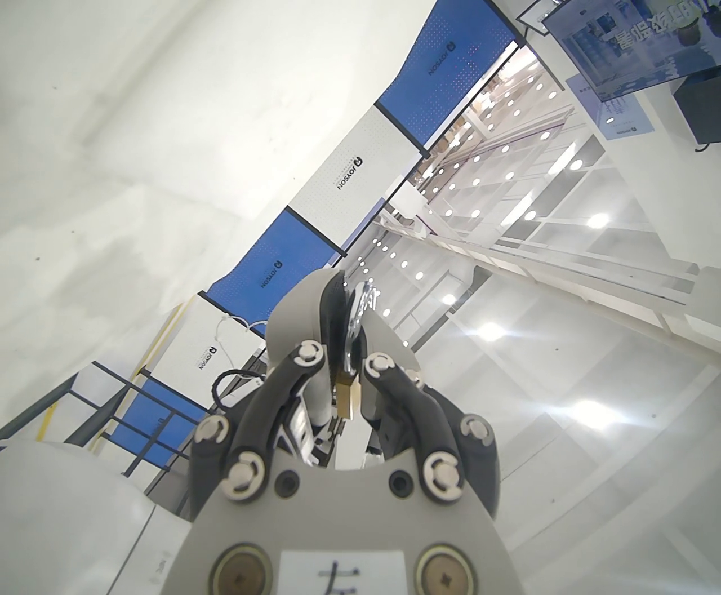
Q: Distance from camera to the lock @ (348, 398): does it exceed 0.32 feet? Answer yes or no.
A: Yes.
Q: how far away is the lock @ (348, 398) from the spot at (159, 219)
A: Taking depth into account, the spot at (159, 219) and the lock @ (348, 398) are 0.7 feet apart.
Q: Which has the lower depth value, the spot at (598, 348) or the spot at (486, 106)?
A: Of the two, the spot at (598, 348) and the spot at (486, 106), the one nearest the camera is the spot at (598, 348).
